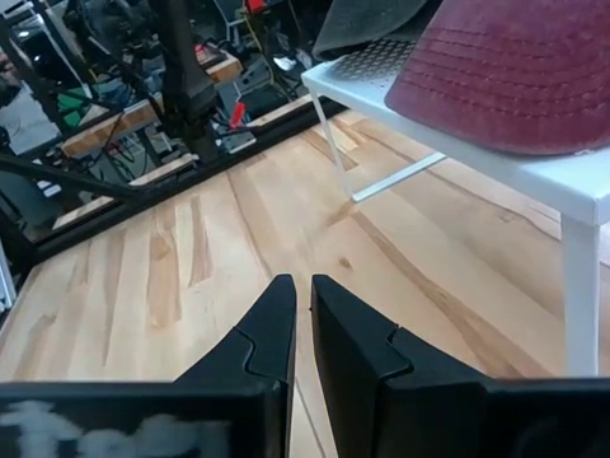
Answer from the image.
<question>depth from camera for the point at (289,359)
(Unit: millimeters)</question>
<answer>66 millimeters</answer>
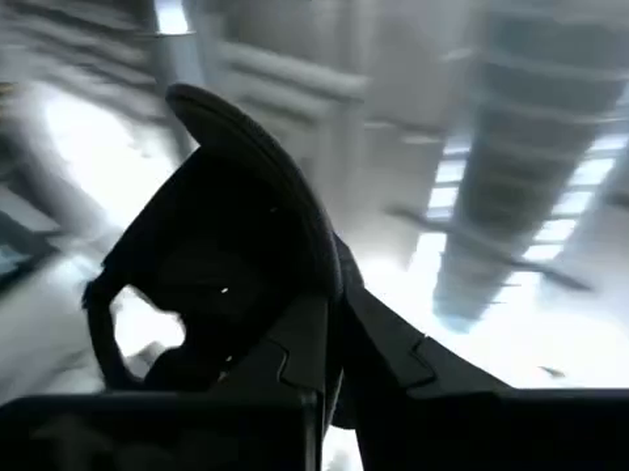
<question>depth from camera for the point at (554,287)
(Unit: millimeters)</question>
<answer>1656 millimeters</answer>
